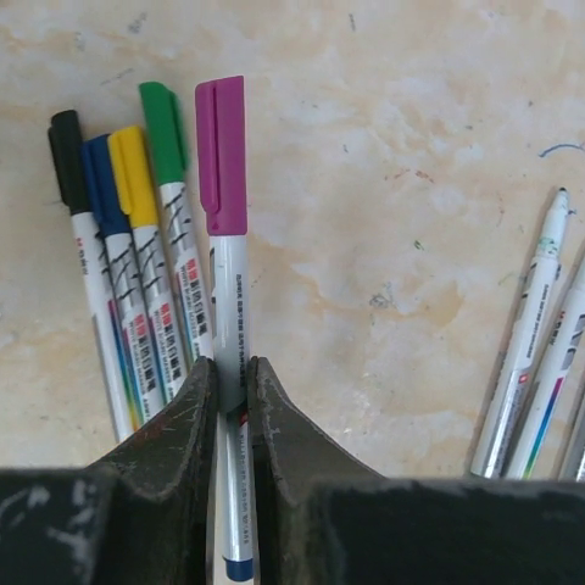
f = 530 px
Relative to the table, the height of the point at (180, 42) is 0.0 centimeters.
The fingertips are 6.8 centimeters off the table.
